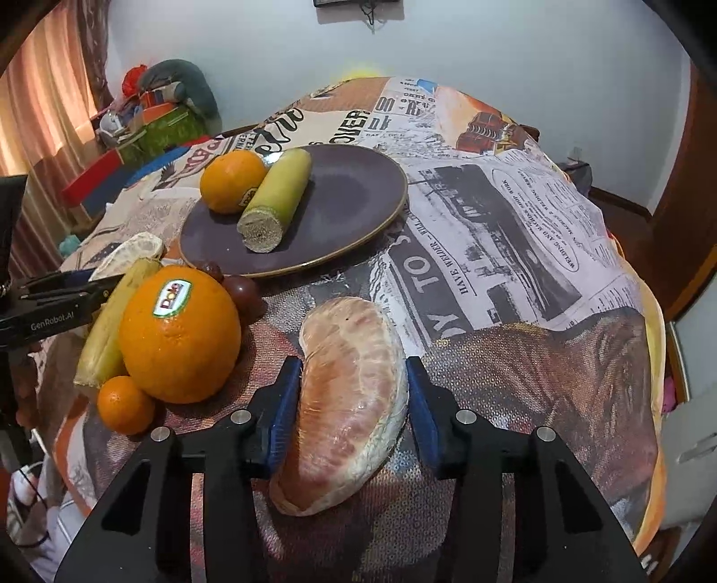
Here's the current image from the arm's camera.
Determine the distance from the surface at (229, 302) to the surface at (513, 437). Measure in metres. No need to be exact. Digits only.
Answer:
0.13
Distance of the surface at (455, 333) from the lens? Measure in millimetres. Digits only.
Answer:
133
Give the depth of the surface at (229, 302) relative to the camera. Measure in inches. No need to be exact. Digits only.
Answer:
5
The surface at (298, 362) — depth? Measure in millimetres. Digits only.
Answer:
110
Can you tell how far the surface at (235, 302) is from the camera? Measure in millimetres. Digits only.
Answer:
140
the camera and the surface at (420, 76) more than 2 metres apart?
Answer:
No.
